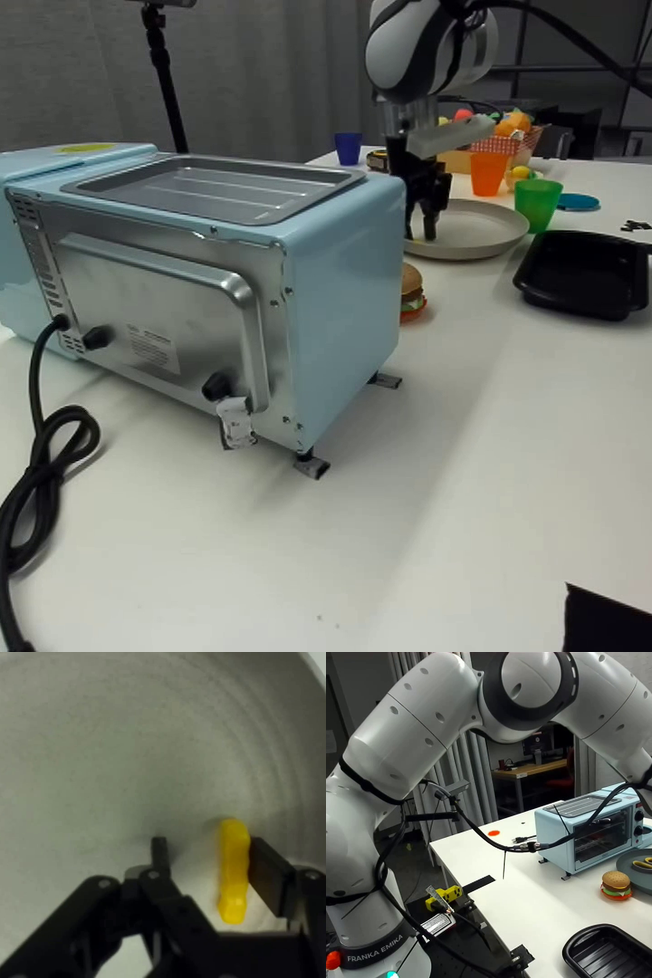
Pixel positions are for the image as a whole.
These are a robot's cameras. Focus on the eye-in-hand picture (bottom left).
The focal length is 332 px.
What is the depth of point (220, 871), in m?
0.173
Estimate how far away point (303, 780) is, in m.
0.156
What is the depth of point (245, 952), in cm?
8.8
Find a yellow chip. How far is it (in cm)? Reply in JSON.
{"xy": [234, 870], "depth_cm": 16.4}
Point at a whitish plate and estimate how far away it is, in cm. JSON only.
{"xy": [56, 764], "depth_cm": 17.1}
